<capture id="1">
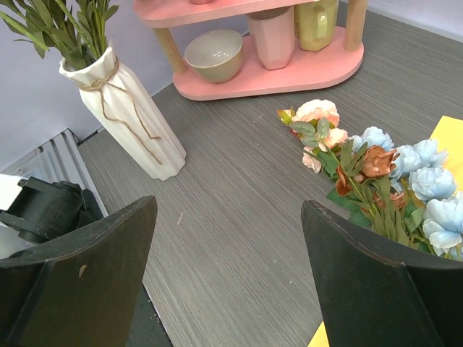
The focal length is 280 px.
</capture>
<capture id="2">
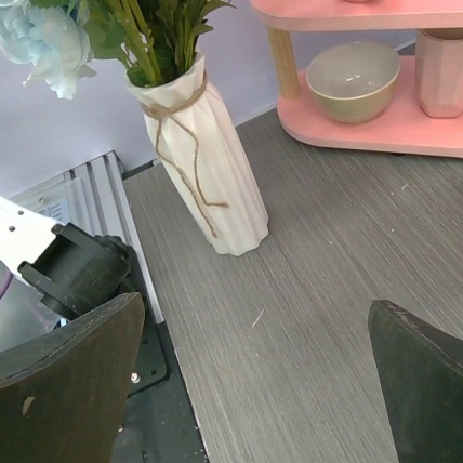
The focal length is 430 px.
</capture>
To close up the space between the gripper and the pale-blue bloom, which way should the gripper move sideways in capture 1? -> right
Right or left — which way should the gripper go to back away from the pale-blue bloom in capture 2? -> right
